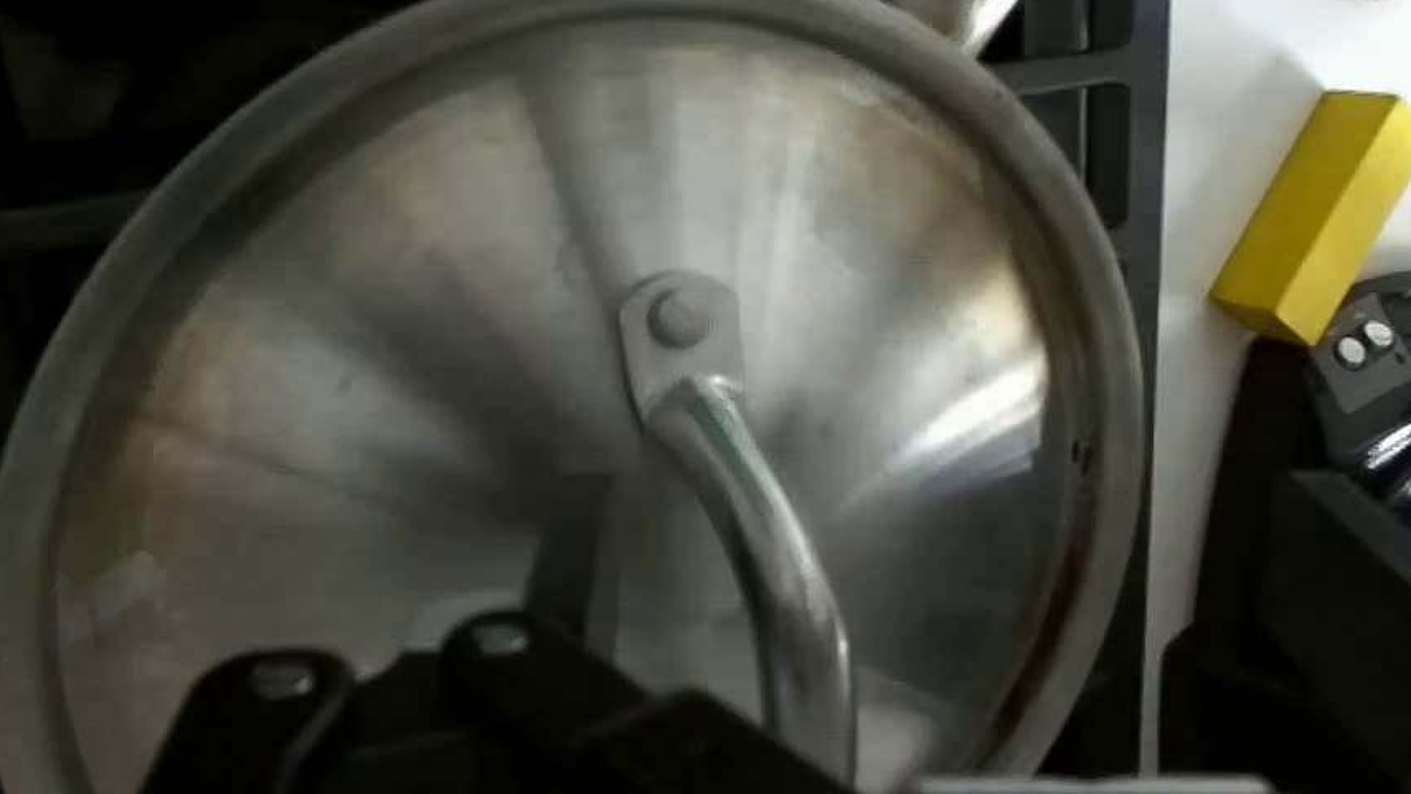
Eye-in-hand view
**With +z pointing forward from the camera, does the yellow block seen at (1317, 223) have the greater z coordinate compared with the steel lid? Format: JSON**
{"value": "yes"}

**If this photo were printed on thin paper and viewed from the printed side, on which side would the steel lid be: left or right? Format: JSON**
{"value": "left"}

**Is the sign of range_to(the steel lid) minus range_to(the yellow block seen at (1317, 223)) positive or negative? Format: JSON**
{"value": "negative"}

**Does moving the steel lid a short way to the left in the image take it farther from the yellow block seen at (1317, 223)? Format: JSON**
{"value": "yes"}

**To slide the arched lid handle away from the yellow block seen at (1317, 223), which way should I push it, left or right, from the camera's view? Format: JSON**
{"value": "left"}

